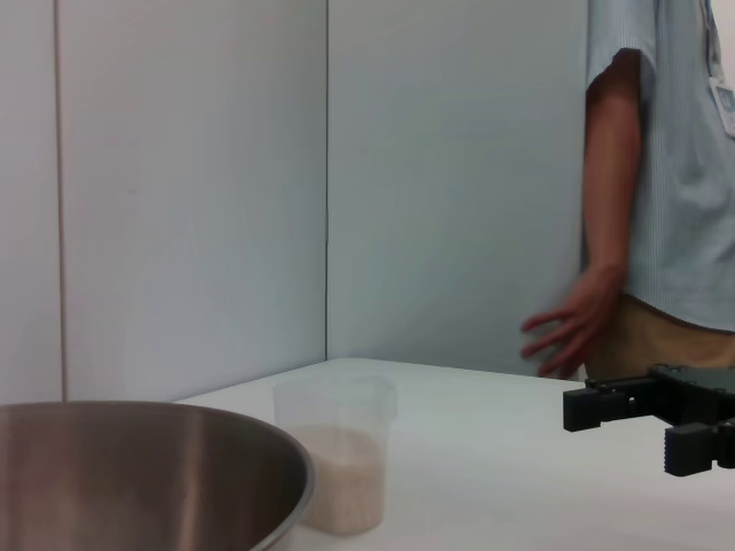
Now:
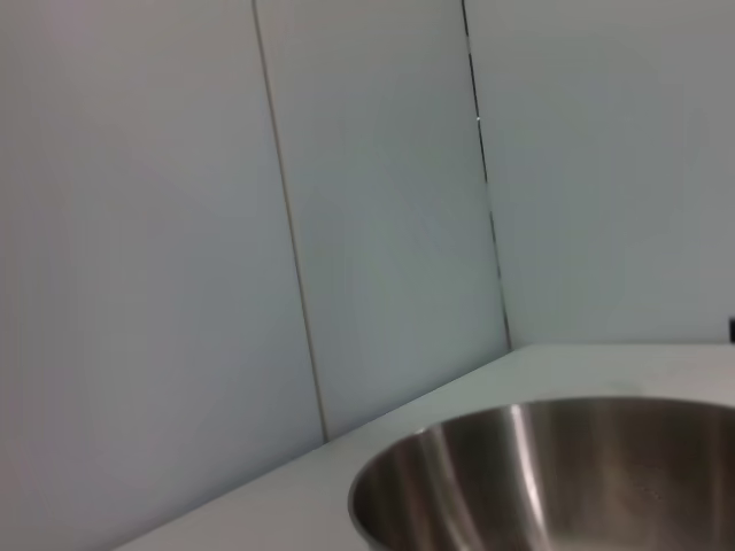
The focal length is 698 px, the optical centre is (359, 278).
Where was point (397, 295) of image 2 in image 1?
[192, 279]
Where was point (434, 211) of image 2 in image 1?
[253, 198]
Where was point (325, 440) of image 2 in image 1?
hidden
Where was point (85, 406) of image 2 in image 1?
out of view
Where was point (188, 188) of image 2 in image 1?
out of view
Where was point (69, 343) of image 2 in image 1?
out of view
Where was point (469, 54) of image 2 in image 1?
[320, 46]
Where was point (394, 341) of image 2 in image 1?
[179, 329]
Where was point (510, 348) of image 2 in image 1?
[323, 360]
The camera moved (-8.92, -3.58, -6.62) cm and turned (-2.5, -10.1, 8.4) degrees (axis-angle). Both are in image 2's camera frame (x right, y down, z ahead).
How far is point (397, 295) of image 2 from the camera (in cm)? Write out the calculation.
Match in image 1: (192, 279)
Lens distortion: small
Corrected for the turn = (192, 279) rotated by (2.5, 10.1, -8.4) degrees = (317, 264)
Parallax in x = 317 - 397 = -80 px
Pixels from centre = 317 - 359 = -42 px
Depth = (focal length * move right - pixels from centre * move ahead) / parallax = (698 * (-8.92) - (-42) * (-6.62)) / (-80) = (-6226.16 - 278.04) / (-80) = -6504.2 / (-80) = 81.3 cm
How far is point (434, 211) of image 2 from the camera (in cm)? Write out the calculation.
Match in image 1: (253, 198)
Lens distortion: small
Corrected for the turn = (253, 198) rotated by (2.5, 10.1, -8.4) degrees = (364, 175)
Parallax in x = 364 - 434 = -70 px
Pixels from centre = 364 - 359 = 5 px
Depth = (focal length * move right - pixels from centre * move ahead) / parallax = (698 * (-8.92) - 5 * (-6.62)) / (-70) = (-6226.16 - (-33.1)) / (-70) = -6193.06 / (-70) = 88.5 cm
